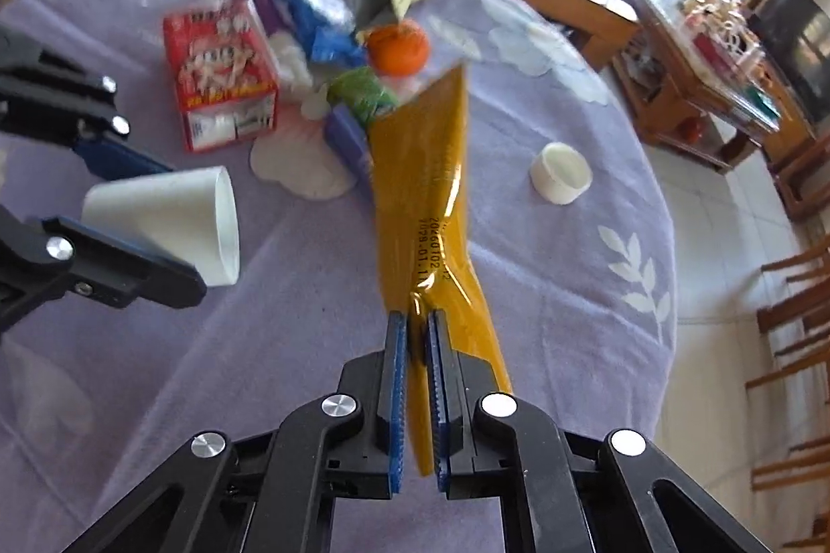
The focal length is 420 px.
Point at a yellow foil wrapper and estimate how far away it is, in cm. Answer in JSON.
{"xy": [425, 195], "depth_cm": 12.1}
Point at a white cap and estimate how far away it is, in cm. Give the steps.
Pixel: (561, 175)
Edge pixels: (538, 152), (581, 195)
Size in the image = √((581 - 538)² + (195 - 152)²) = 61 px
True size ≈ 3.2 cm
Distance = focal length × true size / size in the image = 420 × 3.2 / 61 = 22.0 cm
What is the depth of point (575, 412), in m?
0.15
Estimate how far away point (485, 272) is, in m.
0.18
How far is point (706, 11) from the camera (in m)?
1.51
